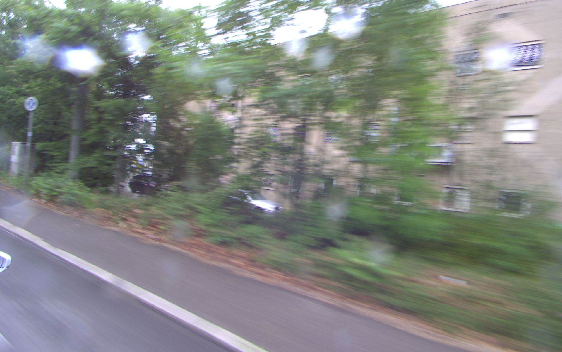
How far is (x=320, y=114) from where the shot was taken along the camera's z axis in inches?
208

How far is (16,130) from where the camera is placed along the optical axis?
12.7 m

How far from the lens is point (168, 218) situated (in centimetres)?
641

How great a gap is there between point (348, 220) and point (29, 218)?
6.98 m

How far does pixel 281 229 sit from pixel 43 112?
32.3 feet

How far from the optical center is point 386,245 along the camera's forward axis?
499 centimetres

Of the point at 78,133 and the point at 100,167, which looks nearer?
the point at 100,167

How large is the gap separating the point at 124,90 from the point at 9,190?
5.01m

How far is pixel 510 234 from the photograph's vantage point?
4425 mm

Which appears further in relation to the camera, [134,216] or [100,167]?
[100,167]

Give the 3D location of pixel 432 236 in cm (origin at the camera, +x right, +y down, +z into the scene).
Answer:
(230, 77, 442)

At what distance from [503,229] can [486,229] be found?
0.36 metres

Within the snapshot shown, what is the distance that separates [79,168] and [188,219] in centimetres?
526

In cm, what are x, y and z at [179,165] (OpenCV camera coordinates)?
(-307, -51, 861)

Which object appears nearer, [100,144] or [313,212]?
[313,212]

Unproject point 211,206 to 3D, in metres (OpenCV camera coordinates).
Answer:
(-1.59, 0.48, 6.46)

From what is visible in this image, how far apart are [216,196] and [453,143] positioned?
5.34 m

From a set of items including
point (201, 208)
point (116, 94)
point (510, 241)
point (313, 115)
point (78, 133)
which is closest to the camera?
point (510, 241)

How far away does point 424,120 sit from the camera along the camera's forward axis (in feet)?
15.4

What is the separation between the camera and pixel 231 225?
19.1ft

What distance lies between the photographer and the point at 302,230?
17.4 feet

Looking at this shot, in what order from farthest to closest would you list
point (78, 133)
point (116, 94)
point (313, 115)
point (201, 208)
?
point (78, 133)
point (116, 94)
point (201, 208)
point (313, 115)

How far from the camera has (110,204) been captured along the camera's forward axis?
7213 mm
